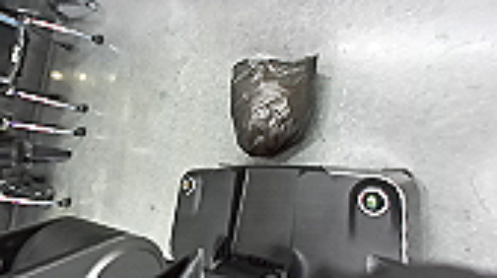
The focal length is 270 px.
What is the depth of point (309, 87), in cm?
85.0
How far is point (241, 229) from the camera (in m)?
0.744
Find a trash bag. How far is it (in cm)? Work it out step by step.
Location: (270, 81)
Opposite edges: (273, 60), (273, 155)
Size in pixels = 155 - 60 = 95 px
True size ≈ 30.5 cm
Distance = focal length × true size / size in pixels = 270 × 30.5 / 95 = 86.7 cm
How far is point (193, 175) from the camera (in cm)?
86.6
